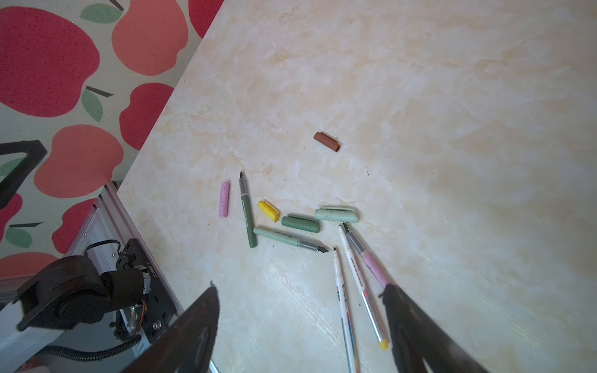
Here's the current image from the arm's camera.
- Which horizontal side of the yellow cap at column 264, row 205 does the robot's hand occupy in the photo?
- right
- Compared with the gripper, is the pink pen cap at column 224, row 192 farther left? (yes/no)
- yes
- Work out the camera-relative left/right, up/down and forward/back move that takes the pink pen cap at column 224, row 192 to the spot where the dark green pen at column 245, row 200 is. (Unit: cm)
- right by 4.3 cm; down by 1.1 cm; back by 2.2 cm
